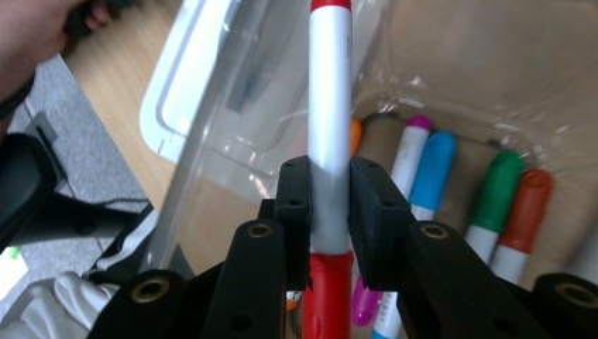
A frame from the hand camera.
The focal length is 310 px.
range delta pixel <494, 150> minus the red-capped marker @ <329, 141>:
92 mm
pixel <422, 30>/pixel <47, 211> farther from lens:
pixel <47, 211>
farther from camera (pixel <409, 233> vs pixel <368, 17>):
pixel <368, 17>
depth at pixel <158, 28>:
287 mm
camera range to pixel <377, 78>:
218 mm
